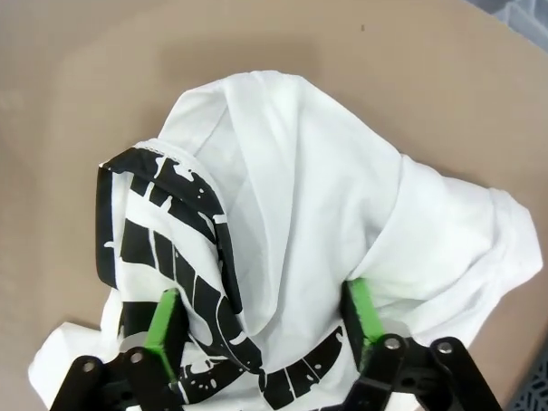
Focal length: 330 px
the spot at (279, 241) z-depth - 116 millimeters.
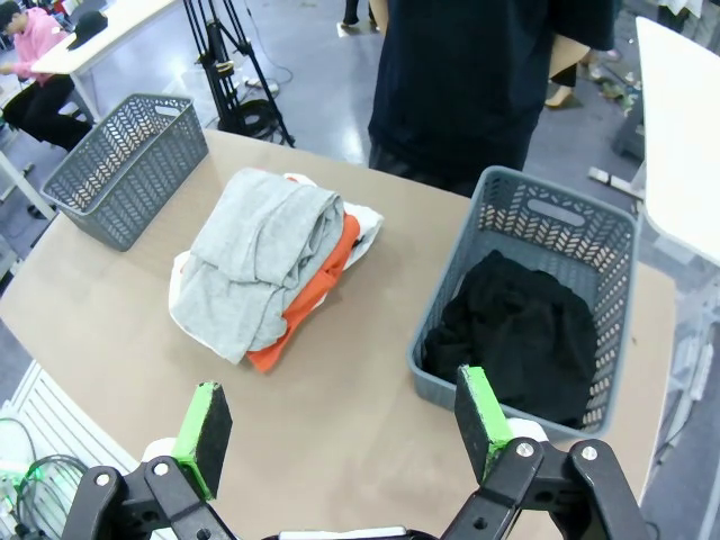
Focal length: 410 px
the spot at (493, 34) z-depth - 525 millimeters.
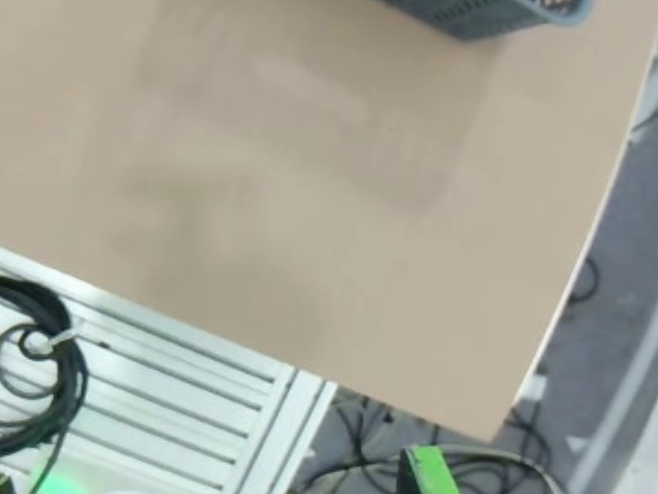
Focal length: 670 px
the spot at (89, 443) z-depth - 577 millimeters.
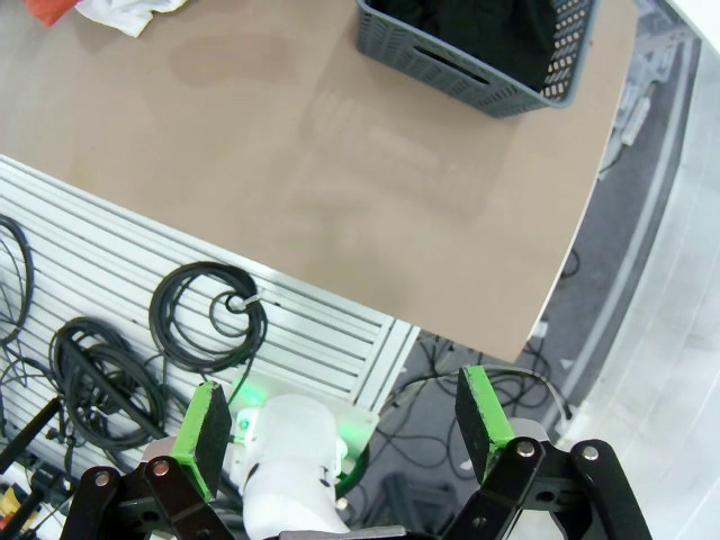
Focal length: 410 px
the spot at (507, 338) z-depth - 497 millimeters.
